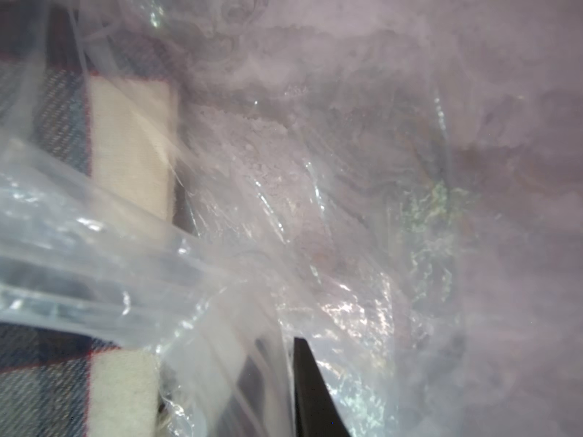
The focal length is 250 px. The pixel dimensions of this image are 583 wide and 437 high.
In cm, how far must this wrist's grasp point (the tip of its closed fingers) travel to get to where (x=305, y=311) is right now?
5.7

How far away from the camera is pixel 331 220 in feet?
0.475

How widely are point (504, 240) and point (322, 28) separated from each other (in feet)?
0.457

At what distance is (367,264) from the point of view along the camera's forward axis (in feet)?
0.476

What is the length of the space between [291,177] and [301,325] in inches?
3.29

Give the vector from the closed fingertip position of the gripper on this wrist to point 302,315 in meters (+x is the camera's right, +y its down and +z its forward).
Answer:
(0.012, 0.005, 0.055)

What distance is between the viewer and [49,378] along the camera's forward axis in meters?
0.101

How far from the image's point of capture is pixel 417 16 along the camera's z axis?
0.124 meters

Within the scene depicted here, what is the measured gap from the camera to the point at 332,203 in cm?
14.3

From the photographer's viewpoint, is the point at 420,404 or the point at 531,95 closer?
the point at 531,95

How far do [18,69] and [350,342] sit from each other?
19.8 centimetres

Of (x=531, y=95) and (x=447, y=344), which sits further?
(x=447, y=344)

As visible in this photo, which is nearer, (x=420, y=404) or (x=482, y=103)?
(x=482, y=103)

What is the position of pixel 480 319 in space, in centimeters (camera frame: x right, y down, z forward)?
(10.1, 5.1, 13.9)

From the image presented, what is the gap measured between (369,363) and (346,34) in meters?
0.175

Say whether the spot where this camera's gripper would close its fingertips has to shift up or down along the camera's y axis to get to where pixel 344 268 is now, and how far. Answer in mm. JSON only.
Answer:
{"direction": "up", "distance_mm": 23}

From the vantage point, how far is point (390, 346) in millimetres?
150

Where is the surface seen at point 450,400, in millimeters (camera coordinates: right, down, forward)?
(90, 97, 148)

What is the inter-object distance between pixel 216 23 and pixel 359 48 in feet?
0.268

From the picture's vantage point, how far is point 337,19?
13.0cm

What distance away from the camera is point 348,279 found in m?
0.148

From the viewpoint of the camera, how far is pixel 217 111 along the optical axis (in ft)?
0.466

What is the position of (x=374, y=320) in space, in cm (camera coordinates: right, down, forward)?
(4.8, 5.6, 14.9)

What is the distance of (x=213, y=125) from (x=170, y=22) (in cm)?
5.8

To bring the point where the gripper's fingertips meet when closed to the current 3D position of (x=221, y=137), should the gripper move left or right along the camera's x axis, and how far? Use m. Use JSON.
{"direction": "left", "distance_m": 0.036}
